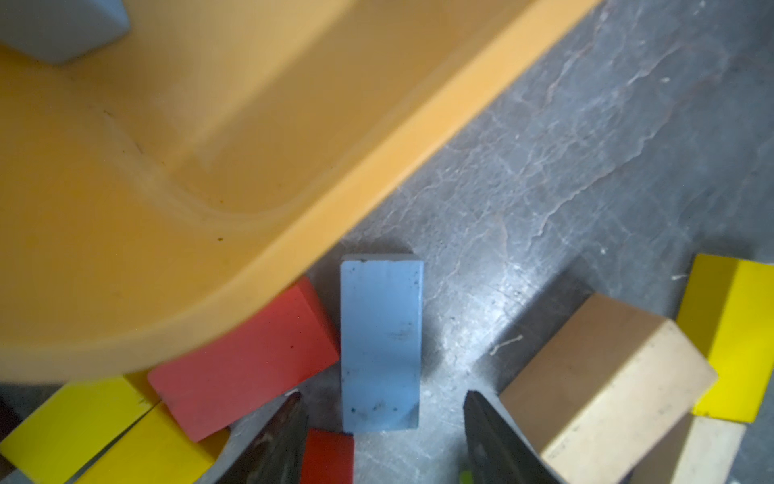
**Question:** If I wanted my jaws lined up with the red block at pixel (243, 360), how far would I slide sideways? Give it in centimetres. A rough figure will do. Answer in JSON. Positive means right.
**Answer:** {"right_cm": -5}

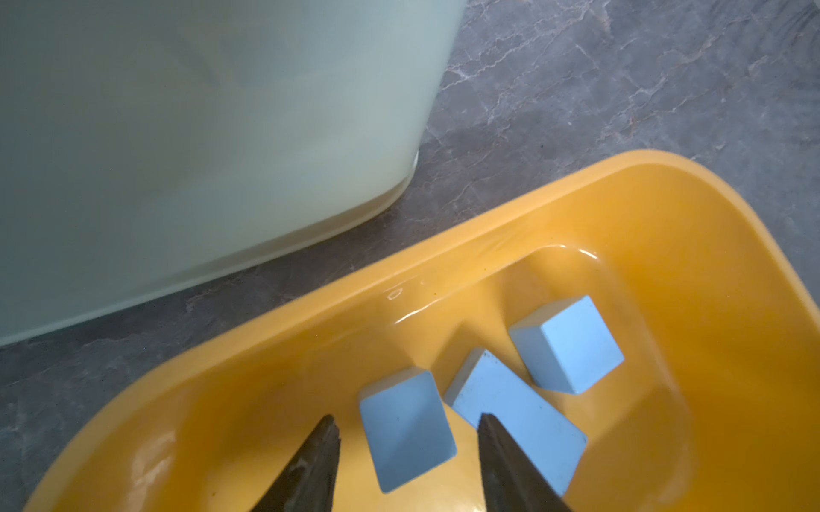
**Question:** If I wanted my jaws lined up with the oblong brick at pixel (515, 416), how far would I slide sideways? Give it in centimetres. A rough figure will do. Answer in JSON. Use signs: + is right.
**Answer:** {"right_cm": 5}

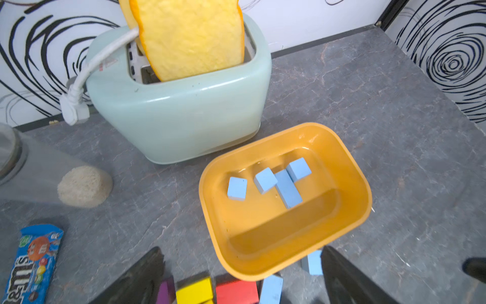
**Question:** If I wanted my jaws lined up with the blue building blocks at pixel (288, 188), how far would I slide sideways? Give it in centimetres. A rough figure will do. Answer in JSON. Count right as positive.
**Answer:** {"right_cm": 8}

